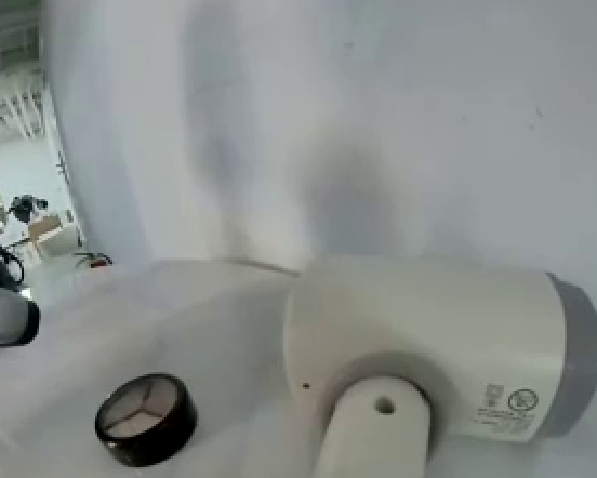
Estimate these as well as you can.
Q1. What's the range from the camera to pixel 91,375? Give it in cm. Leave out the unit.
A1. 21.3

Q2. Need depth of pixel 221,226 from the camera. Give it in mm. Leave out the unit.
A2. 461

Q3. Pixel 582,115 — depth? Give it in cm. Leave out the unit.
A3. 11.7

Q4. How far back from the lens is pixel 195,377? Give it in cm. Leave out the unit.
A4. 19.6

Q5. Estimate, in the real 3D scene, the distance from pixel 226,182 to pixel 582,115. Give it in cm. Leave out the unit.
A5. 36.3

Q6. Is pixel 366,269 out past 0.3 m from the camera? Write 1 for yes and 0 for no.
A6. 0

